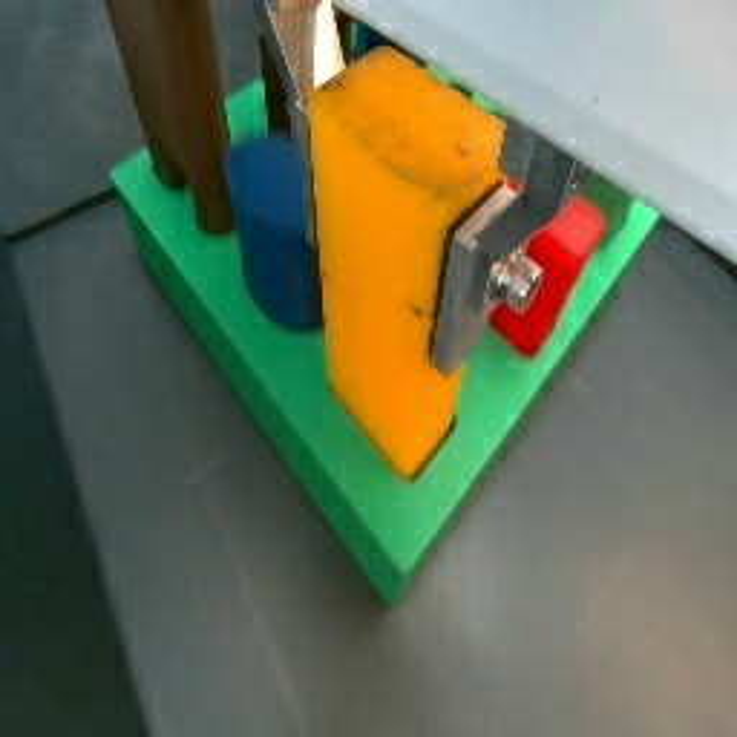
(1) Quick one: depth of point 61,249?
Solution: Roughly 29.2cm.
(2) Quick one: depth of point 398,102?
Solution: Roughly 12.1cm.
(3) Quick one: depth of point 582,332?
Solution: Roughly 25.5cm.
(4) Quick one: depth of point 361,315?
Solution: Roughly 15.2cm.
